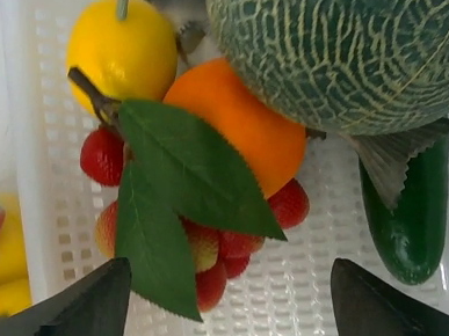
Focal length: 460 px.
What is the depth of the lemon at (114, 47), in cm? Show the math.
Real span ≈ 6.0 cm
Edges: (68, 46), (177, 49)
Span in pixels = √((177 − 68)² + (49 − 46)²) = 109 px
Distance from the camera = focal length × real span / span in pixels = 460 × 6.0 / 109 = 25.3 cm
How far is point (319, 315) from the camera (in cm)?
30.5
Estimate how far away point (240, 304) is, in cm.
32.2
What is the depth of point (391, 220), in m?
0.247
